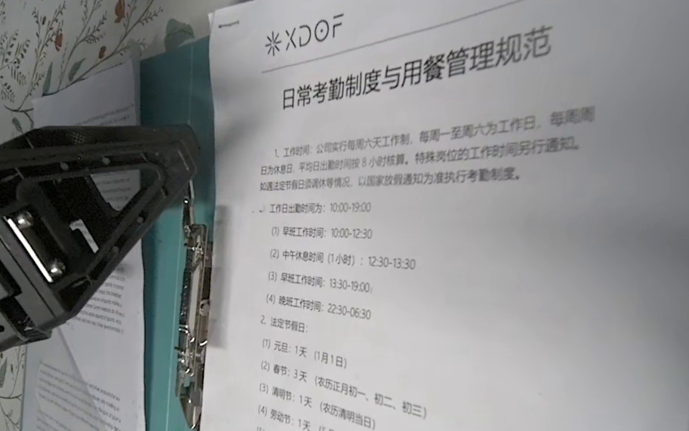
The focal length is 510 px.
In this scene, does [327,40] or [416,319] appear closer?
[416,319]

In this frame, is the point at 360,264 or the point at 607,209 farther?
the point at 360,264

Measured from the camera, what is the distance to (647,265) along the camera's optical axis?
139mm

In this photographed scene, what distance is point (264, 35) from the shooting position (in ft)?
0.821

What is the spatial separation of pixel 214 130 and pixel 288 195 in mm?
72

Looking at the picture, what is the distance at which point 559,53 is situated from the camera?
16.1 cm

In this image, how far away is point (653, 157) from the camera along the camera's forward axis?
5.55 inches

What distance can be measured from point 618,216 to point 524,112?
4.2cm

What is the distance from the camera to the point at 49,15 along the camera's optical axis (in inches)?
17.56

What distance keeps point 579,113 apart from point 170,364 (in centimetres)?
24.2

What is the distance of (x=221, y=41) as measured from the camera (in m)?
0.270

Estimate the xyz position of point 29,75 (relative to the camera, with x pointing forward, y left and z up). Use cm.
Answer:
(46.7, 28.8, 11.8)

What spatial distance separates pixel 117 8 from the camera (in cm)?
36.6

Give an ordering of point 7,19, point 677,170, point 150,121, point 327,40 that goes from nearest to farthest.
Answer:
1. point 677,170
2. point 327,40
3. point 150,121
4. point 7,19

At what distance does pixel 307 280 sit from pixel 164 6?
0.667 ft

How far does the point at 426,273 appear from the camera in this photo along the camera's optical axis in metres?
0.183

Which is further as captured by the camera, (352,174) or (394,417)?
(352,174)

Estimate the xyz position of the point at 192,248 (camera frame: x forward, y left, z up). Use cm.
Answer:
(26.1, 8.0, -1.7)

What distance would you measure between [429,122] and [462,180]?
0.081ft

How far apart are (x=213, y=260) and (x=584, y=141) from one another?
0.593ft

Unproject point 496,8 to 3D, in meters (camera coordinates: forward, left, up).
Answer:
(0.177, -0.049, 0.062)

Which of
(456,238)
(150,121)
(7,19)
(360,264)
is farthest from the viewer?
(7,19)

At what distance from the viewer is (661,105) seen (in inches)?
5.55
